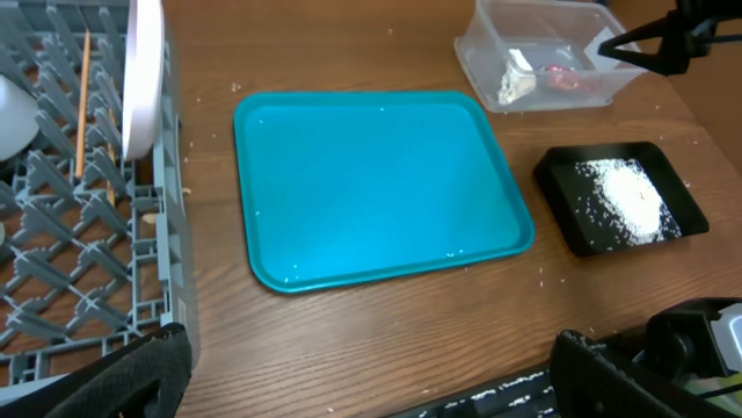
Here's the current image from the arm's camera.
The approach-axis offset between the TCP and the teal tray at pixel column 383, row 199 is 42.2 cm.
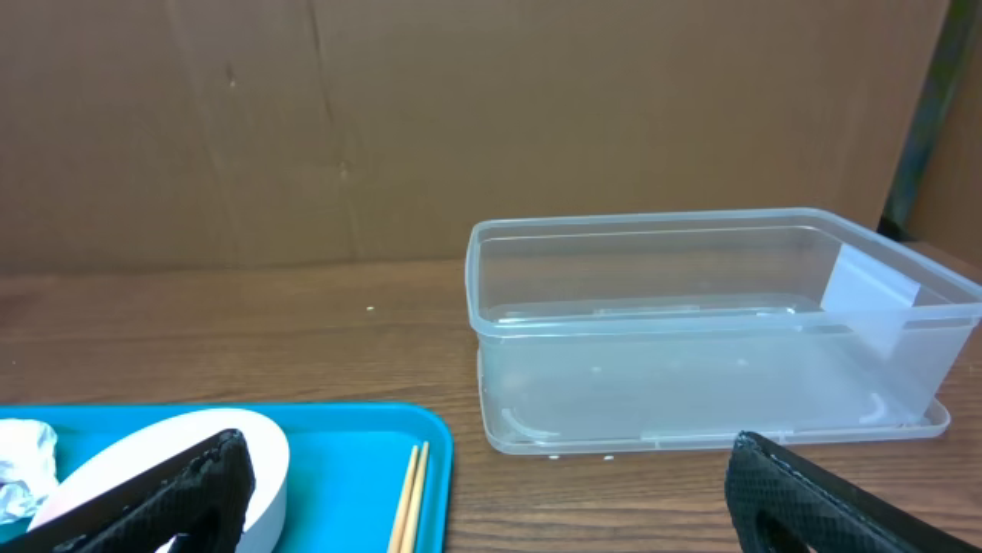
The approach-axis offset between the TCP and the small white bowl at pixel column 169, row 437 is 15.6 cm.
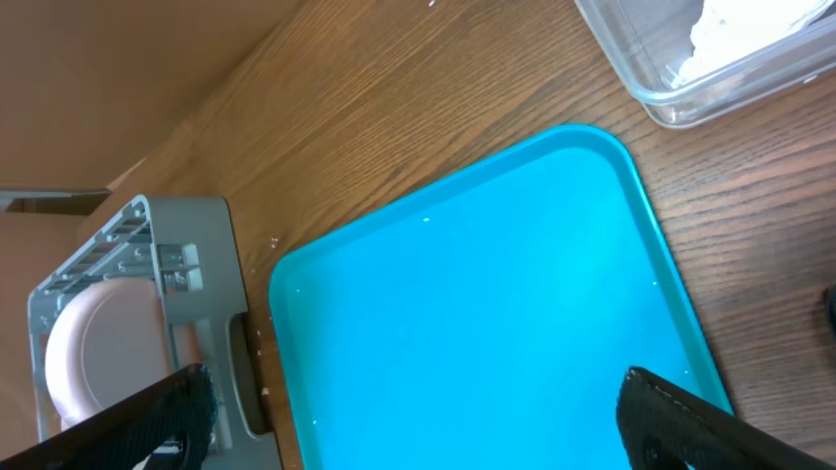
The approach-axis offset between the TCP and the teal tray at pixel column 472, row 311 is 23.9 cm.
